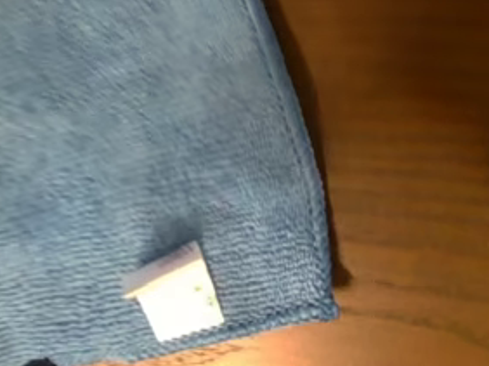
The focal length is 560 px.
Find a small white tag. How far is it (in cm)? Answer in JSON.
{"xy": [170, 287], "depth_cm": 15.5}
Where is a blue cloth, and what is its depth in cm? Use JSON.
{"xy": [6, 113], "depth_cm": 15.5}
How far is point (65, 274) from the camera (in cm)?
16.3
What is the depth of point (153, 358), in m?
0.163
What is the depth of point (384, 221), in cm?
14.0
